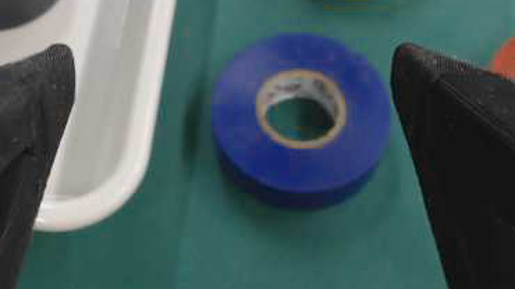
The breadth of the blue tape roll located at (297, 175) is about 0.073 metres.
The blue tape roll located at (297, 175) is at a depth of 0.350 metres.
